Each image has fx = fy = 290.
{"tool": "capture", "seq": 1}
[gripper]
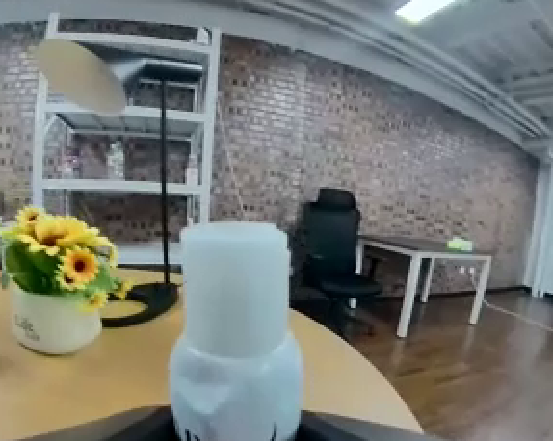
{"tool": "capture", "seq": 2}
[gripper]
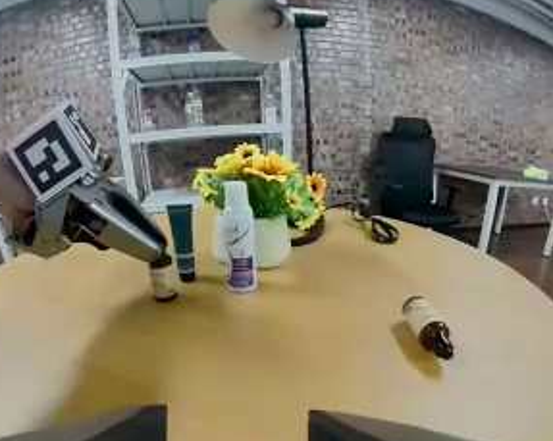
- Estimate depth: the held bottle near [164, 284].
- ~0.33 m
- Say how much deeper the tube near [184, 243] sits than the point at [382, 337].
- ~0.11 m
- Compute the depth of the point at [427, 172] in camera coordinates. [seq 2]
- ~2.30 m
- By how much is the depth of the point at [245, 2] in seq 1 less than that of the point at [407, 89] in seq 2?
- 0.40 m
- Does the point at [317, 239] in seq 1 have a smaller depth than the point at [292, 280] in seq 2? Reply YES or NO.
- NO
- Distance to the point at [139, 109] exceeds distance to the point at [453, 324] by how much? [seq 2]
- ~1.74 m
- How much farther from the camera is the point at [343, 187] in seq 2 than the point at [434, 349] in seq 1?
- 0.57 m
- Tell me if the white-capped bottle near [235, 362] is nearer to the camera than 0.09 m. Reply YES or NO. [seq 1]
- YES
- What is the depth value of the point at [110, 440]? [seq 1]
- ~0.06 m
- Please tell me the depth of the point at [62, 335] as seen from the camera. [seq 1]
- ~0.28 m
